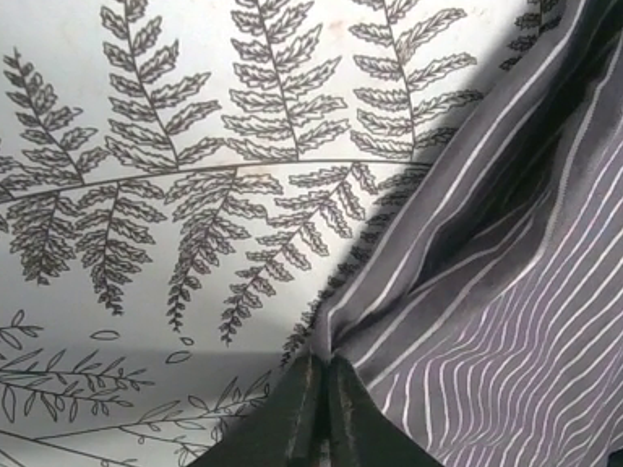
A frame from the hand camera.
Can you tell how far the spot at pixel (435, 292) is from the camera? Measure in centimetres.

I'd estimate 13.5 centimetres.

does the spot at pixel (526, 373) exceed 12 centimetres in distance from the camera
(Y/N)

Y

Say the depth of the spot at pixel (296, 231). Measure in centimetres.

Estimated at 12.3 centimetres.

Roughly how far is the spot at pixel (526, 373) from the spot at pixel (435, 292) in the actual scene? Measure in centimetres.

The distance is about 5.8 centimetres.

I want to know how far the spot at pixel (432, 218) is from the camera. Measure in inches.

Maybe 4.9 inches.

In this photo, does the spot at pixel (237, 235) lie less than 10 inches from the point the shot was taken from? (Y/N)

Y

